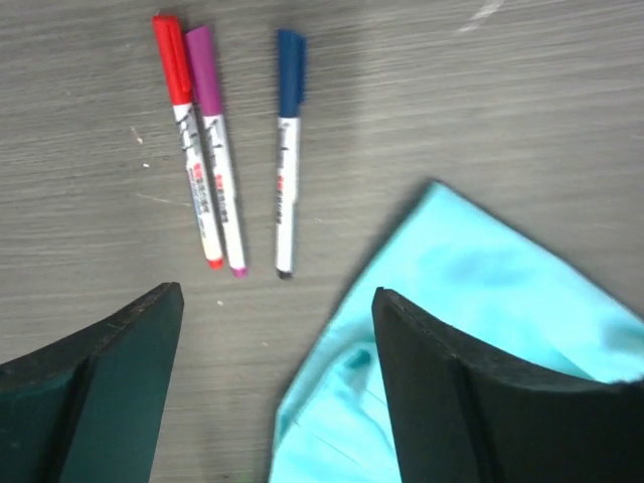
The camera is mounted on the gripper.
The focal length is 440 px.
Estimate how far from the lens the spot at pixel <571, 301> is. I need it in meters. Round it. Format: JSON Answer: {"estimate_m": 0.27}
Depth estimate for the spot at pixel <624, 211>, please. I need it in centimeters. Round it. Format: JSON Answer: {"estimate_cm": 27}
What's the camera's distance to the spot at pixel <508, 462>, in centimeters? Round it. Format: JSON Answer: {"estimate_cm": 7}
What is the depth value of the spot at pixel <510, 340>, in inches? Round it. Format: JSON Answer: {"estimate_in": 12}
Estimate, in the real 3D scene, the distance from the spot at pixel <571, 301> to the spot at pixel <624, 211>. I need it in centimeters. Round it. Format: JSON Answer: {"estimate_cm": 6}
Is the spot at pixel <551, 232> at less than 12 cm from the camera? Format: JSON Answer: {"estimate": false}
